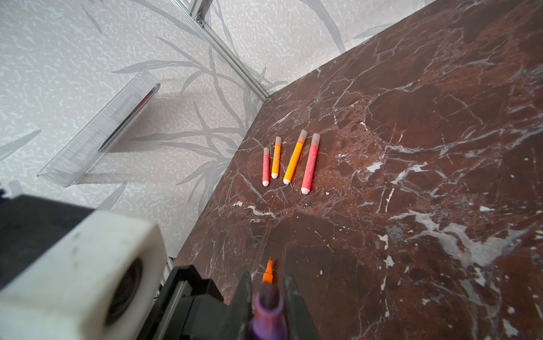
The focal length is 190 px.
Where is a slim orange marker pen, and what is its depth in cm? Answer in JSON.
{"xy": [287, 178], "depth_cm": 39.6}
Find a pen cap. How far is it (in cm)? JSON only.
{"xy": [315, 139], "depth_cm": 39.8}
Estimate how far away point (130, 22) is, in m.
0.61
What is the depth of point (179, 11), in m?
0.69
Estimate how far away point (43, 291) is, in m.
0.04
